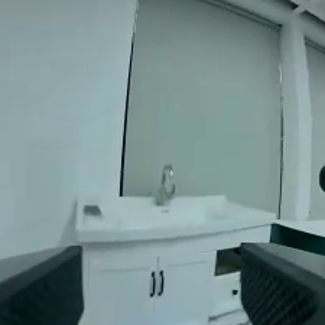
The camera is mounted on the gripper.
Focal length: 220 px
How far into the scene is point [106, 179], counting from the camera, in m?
about 1.299 metres

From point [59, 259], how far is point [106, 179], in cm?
about 125.9 centimetres

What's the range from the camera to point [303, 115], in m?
about 1.819 metres

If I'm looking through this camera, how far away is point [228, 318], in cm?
about 104.4 centimetres

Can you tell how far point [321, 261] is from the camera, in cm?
about 5.9 centimetres

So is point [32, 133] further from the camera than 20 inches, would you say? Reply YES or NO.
YES

